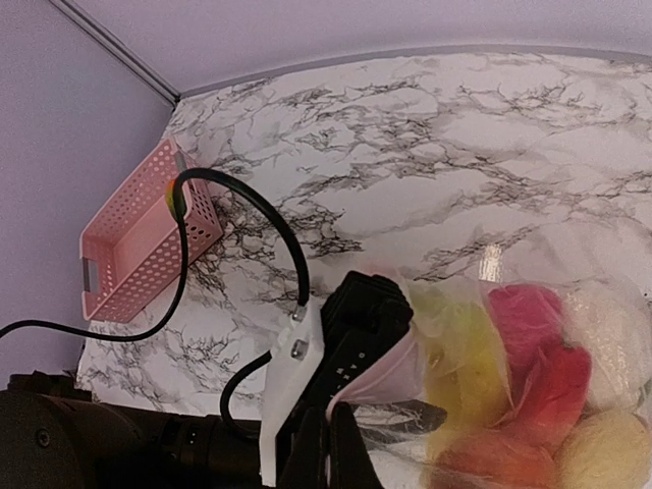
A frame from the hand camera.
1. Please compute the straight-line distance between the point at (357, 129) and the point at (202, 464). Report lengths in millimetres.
444
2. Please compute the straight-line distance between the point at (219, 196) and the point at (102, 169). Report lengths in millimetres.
384
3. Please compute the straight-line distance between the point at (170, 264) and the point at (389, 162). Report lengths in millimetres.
348
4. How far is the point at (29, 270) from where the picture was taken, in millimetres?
558
